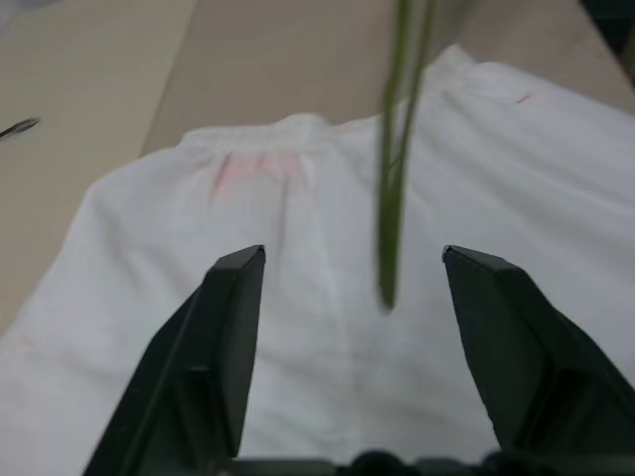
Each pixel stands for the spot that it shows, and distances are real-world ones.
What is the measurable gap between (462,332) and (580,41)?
0.969ft

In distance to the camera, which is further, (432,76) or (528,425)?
(432,76)

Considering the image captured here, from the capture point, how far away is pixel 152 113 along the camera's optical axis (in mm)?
396

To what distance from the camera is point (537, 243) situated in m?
0.206

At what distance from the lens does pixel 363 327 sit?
211 millimetres

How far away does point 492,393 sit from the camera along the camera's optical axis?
0.078 metres

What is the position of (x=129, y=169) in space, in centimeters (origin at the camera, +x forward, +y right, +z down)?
(32.3, -15.4, -5.8)

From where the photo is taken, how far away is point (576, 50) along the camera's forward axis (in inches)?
10.96

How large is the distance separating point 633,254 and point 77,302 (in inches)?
13.43

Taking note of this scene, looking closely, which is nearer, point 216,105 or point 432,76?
point 432,76

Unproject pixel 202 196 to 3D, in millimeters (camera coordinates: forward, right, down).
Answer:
(290, -83, -31)

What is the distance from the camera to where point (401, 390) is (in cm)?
19.1

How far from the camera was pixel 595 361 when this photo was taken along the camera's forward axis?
0.062m

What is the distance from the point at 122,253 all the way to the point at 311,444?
0.194 meters

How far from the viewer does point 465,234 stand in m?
0.220

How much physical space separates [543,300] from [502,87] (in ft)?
0.700

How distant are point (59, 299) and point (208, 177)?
143mm

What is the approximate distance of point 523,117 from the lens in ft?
0.774

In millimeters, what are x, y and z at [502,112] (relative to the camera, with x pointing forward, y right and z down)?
(242, 116, -79)

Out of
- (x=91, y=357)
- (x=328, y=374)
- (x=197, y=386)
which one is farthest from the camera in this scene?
(x=91, y=357)

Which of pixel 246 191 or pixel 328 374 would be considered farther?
pixel 246 191

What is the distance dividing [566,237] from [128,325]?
0.868 ft

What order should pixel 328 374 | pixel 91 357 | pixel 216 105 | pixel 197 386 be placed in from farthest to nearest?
pixel 216 105 → pixel 91 357 → pixel 328 374 → pixel 197 386
